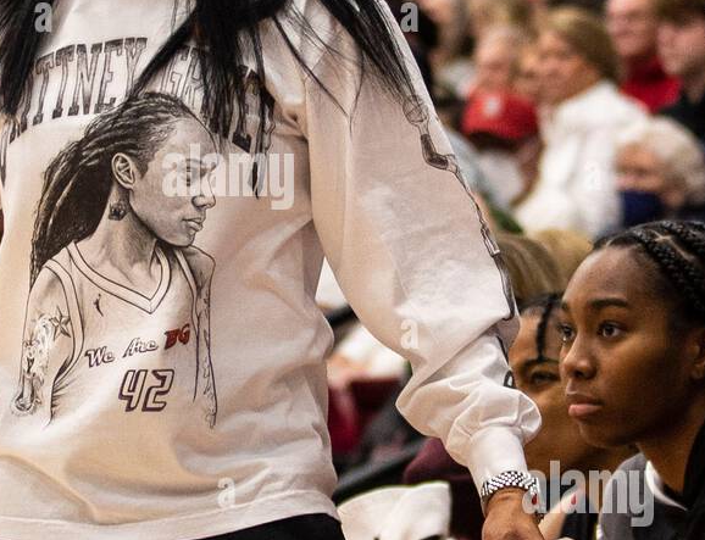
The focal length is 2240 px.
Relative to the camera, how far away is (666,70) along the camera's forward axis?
21.1 ft

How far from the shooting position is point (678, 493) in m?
2.85

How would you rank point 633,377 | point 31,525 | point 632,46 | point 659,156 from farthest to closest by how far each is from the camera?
point 632,46
point 659,156
point 633,377
point 31,525

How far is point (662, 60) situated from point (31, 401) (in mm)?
4367

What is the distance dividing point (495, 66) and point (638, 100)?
1.38 ft

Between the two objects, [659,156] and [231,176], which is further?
[659,156]

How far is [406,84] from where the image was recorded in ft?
7.22

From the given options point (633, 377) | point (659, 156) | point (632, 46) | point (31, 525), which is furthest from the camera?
point (632, 46)

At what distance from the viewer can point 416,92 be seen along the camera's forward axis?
222 centimetres

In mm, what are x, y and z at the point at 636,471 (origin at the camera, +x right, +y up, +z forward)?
(373, -265, 2987)

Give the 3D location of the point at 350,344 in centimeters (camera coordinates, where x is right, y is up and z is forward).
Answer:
(0, -19, 565)

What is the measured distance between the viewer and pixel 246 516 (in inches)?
82.0

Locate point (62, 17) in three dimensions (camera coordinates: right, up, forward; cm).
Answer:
(-29, 26, 225)

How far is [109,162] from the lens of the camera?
7.00 feet

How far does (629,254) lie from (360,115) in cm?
75

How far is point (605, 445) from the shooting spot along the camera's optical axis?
283 cm

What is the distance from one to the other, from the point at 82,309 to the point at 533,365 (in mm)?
1234

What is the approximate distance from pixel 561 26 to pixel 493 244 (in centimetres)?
390

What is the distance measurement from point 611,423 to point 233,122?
85 cm

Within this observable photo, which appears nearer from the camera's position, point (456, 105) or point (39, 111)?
point (39, 111)

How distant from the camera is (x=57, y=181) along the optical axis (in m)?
2.15

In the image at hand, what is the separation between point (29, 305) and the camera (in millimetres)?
2166

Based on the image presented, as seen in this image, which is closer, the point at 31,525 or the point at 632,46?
the point at 31,525
